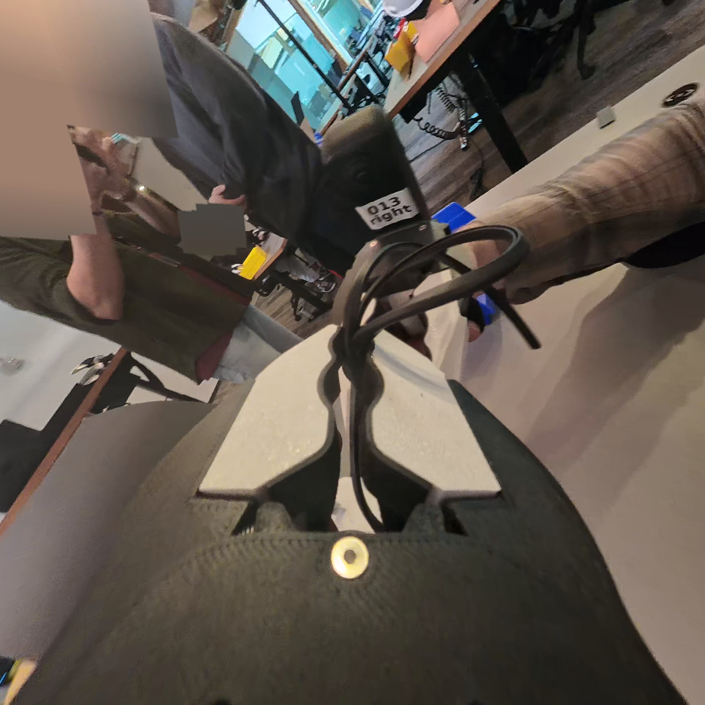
The camera is separated from the spot at column 229, row 136 by 95 centimeters.
The depth of the spot at column 28, row 343 is 331 centimeters.
In camera coordinates, the spot at column 597, row 313 has a depth of 35 centimeters.
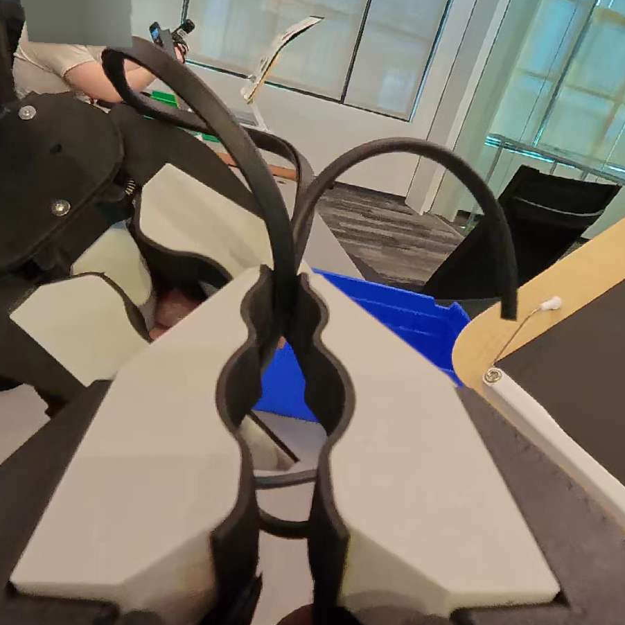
The camera is separated from the looped black strap @ column 251, row 162 by 13 centimeters.
The depth of the spot at column 208, row 19 is 477 centimeters.
In camera coordinates, the spot at column 77, row 446 has a depth of 8 centimeters.
